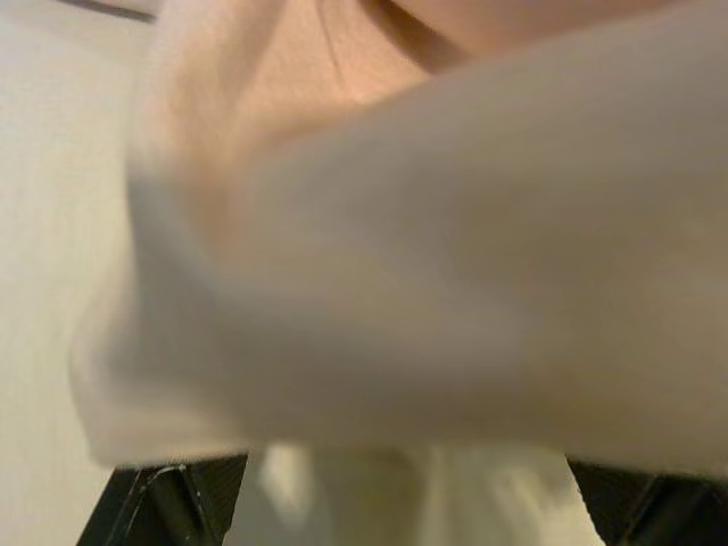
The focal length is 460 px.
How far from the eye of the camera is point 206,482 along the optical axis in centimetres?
7.3

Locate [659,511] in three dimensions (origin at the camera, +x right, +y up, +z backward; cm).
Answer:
(4.3, -3.5, -6.8)

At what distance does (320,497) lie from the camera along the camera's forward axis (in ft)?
0.426

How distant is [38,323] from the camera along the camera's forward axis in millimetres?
137

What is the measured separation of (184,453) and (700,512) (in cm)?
7.4

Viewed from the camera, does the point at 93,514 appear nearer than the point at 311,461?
Yes

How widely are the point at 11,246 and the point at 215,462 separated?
117mm

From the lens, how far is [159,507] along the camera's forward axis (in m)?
0.066

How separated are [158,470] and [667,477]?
69 mm

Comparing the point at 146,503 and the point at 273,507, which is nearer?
the point at 146,503

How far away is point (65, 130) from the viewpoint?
15.1 centimetres

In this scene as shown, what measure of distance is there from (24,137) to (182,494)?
5.64 inches

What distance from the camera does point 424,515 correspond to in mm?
133

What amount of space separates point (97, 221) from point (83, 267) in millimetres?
15

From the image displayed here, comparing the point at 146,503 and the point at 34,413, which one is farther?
the point at 34,413

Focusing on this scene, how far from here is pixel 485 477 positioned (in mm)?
135

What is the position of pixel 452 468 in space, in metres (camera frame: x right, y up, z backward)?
(0.025, -0.057, -0.135)

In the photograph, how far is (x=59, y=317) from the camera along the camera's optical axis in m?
0.136

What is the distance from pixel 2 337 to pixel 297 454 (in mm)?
95

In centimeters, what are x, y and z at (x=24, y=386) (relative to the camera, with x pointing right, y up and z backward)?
(-9.8, -3.3, -13.3)

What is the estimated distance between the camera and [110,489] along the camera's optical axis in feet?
0.208
